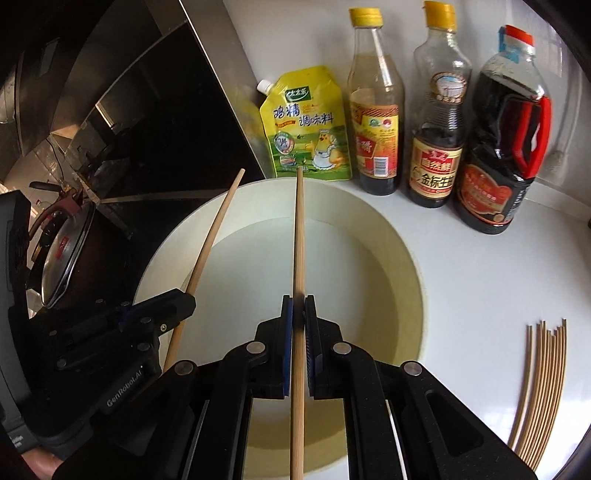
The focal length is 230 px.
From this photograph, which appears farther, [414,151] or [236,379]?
[414,151]

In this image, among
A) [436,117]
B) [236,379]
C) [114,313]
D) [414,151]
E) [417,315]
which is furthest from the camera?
[414,151]

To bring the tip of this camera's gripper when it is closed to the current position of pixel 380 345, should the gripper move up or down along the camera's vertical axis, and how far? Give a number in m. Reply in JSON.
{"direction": "down", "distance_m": 0.047}

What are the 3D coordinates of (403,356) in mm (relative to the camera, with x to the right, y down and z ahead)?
(84, 82, 152)

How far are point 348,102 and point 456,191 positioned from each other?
0.18m

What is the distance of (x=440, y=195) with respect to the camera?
0.24 meters

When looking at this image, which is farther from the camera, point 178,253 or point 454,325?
point 178,253

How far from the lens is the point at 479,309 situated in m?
0.18

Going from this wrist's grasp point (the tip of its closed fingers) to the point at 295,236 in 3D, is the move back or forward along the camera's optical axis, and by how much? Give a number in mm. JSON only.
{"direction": "forward", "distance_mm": 25}

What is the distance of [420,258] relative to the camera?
9.29 inches

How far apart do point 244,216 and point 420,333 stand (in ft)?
0.78

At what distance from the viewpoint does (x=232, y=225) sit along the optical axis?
287mm

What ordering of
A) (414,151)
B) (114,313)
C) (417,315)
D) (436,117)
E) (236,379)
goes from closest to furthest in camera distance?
(236,379) → (114,313) → (417,315) → (436,117) → (414,151)

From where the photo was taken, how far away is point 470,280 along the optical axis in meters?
0.20

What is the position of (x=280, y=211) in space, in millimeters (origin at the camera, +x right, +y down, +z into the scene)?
(-20, -49, 276)

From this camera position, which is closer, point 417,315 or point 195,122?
point 417,315

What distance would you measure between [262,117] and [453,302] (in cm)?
35.0

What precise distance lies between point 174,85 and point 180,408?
1.113 ft

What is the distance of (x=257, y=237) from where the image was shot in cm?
27.8

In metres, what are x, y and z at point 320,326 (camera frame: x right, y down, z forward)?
(0.010, 0.032, 0.093)

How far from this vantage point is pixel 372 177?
271mm

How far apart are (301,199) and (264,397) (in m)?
0.14

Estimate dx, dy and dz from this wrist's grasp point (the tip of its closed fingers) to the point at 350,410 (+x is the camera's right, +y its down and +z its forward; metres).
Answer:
(0.014, 0.008, -0.078)

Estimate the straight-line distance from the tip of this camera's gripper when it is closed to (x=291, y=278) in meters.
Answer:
0.11

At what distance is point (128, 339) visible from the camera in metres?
0.09

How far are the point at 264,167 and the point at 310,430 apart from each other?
34.1 cm

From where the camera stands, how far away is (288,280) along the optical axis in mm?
237
